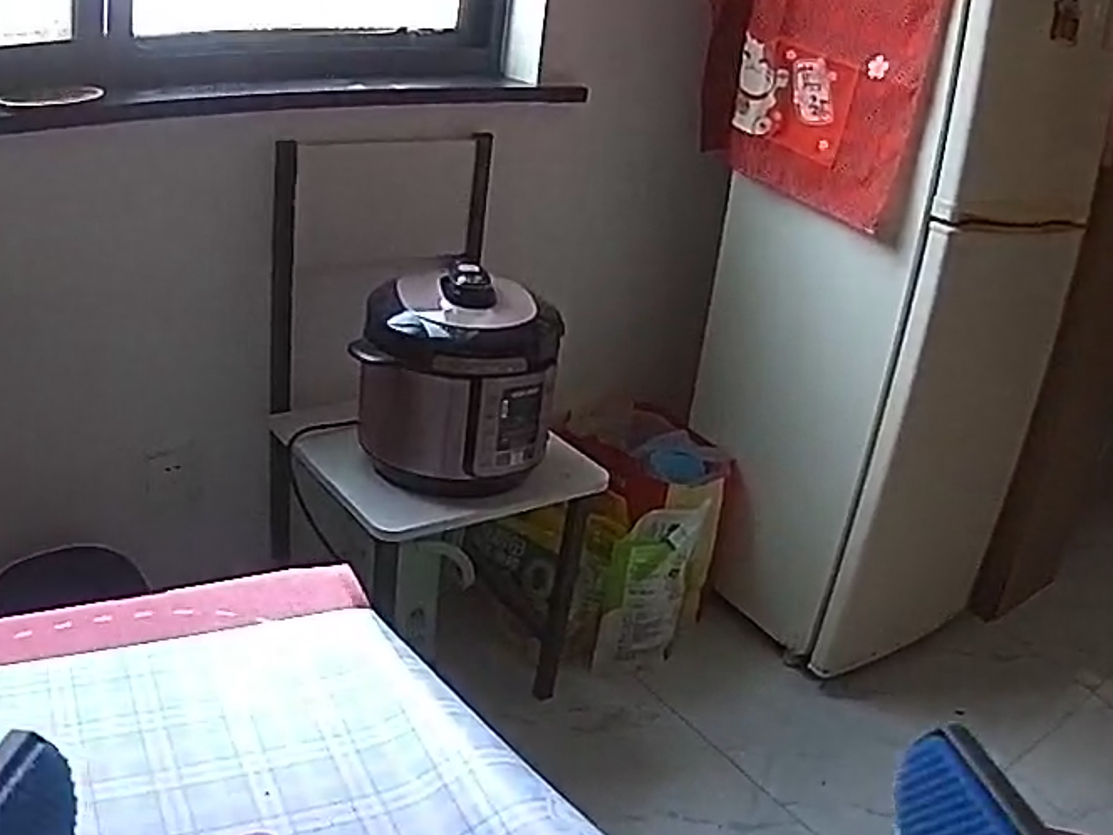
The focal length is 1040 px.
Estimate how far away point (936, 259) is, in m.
1.416
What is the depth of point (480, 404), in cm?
134.2
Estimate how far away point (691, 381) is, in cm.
211.5
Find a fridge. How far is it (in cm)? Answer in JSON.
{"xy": [867, 383], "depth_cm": 157.5}
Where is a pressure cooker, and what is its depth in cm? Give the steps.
Position in the image: (456, 352)
Opposite edges: (435, 493), (468, 259)
Apparent size = √((468 - 435)² + (493 - 259)²) = 236 px
True size ≈ 32.2 cm
Depth = focal length × true size / apparent size = 1040 × 32.2 / 236 = 141.9 cm
